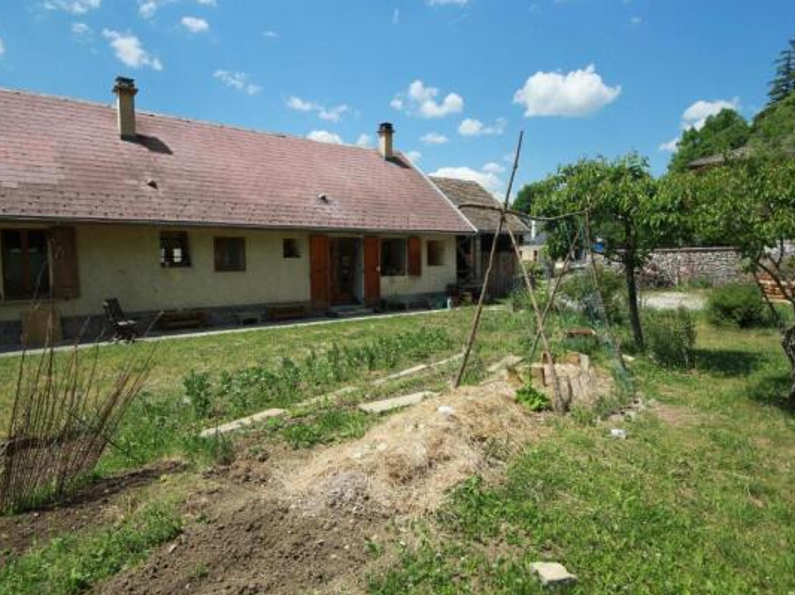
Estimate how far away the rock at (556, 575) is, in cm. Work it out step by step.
Opposite edges: (533, 573), (574, 574)
True span ~ 23.9 cm
Apparent span = sqrt((574 - 533)**2 + (574 - 573)**2) = 41 px
Focal length ~ 520 px
Depth = focal length * true span / apparent span = 520 * 23.9 / 41 = 303.1 cm
